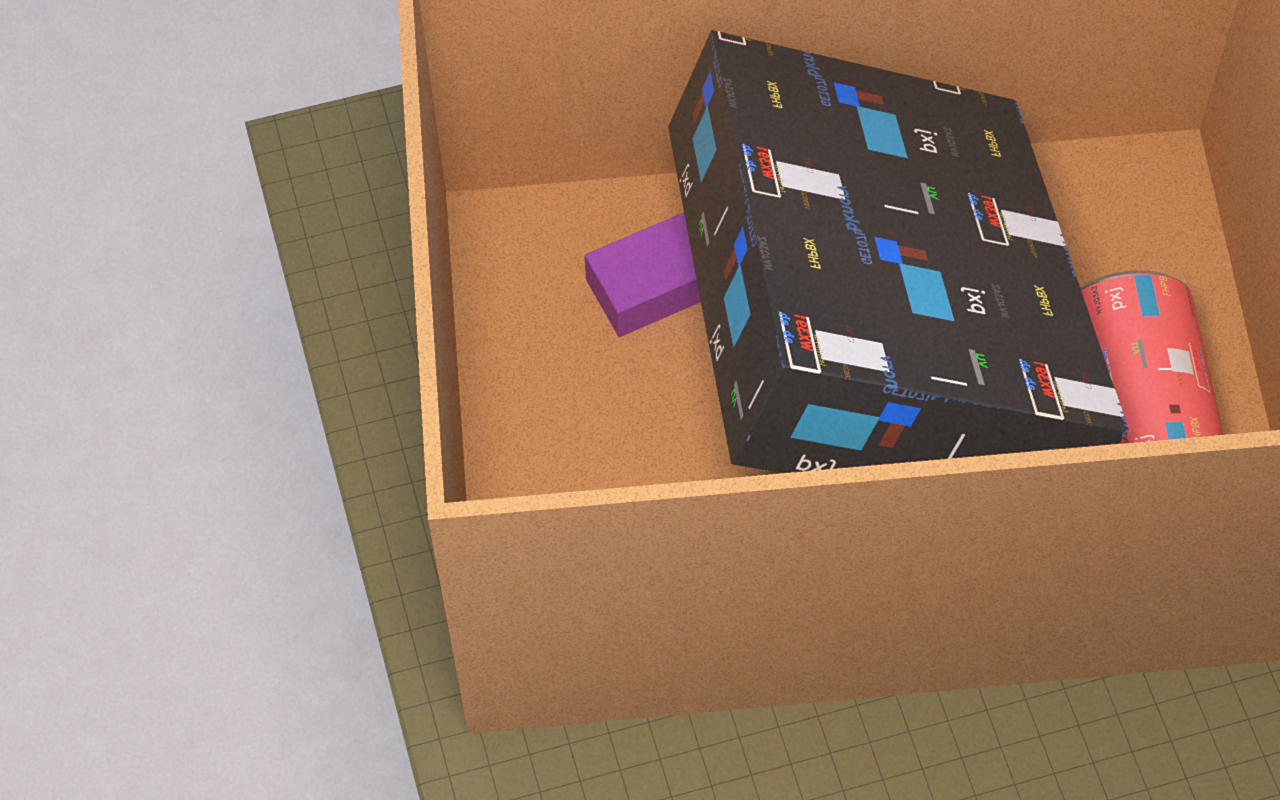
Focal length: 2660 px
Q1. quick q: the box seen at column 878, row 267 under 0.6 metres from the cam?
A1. No.

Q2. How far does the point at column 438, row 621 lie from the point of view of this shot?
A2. Approx. 1.24 metres.

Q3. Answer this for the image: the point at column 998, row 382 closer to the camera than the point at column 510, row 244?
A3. Yes.

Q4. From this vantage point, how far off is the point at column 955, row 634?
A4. Approx. 1.16 metres.

